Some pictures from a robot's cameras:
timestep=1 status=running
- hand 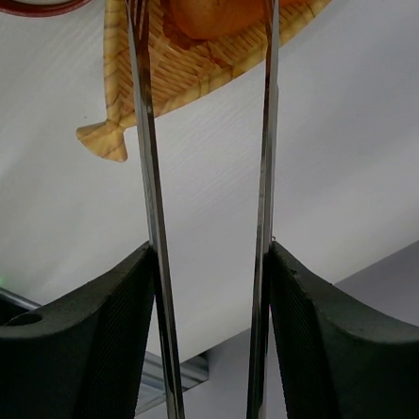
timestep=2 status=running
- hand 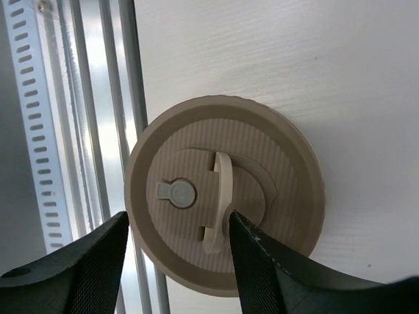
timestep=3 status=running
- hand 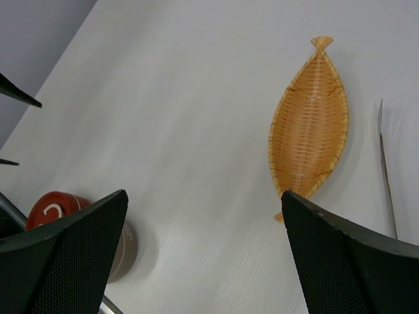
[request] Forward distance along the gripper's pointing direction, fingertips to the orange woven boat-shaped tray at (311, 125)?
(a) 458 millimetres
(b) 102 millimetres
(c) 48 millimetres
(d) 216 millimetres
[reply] (d)
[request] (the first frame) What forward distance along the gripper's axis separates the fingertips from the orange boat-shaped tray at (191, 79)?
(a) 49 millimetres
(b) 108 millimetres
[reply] (b)
